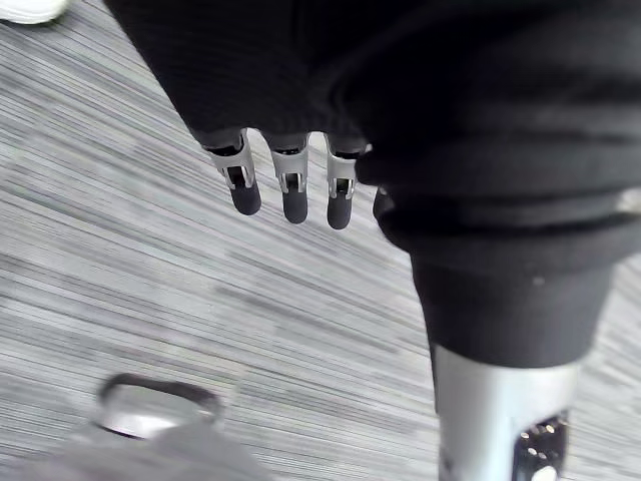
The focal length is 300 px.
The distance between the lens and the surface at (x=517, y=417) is 6.5 cm.
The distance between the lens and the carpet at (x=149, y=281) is 49.9 cm.
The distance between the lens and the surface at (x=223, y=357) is 54.6 cm.
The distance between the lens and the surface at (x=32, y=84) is 44.5 cm.
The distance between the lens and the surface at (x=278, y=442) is 58.7 cm.
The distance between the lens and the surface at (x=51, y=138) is 45.2 cm.
